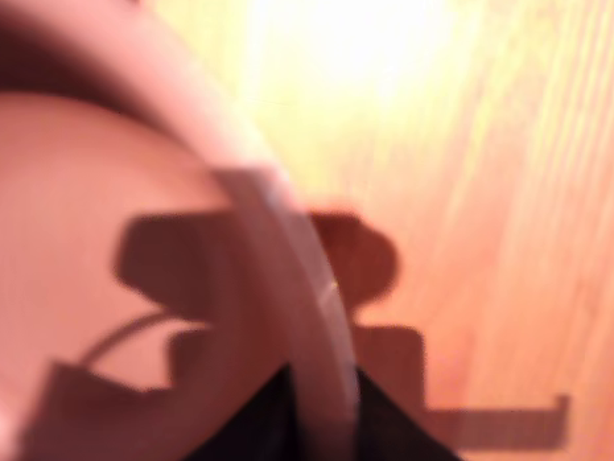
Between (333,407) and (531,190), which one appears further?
(531,190)

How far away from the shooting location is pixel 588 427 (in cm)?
21.2

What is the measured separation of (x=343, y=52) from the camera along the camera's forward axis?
193 millimetres

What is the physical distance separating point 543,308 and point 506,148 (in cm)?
5.6

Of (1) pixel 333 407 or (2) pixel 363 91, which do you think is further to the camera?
(2) pixel 363 91

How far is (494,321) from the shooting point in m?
0.207

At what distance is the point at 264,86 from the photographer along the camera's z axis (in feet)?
0.642

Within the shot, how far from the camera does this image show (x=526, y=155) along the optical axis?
7.75 inches

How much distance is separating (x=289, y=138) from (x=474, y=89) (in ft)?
0.201

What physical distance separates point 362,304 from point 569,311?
0.070 meters

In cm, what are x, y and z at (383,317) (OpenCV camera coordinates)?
(2.7, 3.0, 20.7)

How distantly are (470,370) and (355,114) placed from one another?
9.7cm

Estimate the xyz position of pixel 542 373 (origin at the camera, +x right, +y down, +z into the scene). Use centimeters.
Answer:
(8.1, 5.0, 20.9)

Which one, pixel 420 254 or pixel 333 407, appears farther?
pixel 420 254

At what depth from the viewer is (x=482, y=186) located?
199mm

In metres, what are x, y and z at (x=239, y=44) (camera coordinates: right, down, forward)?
(-0.022, -0.060, 0.194)

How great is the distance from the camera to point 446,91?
194 millimetres

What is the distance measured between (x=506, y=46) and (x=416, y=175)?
4.8 cm

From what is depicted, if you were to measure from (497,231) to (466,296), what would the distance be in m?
0.024

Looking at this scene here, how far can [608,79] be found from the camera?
192 mm

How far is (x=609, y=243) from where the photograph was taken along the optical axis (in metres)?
0.201
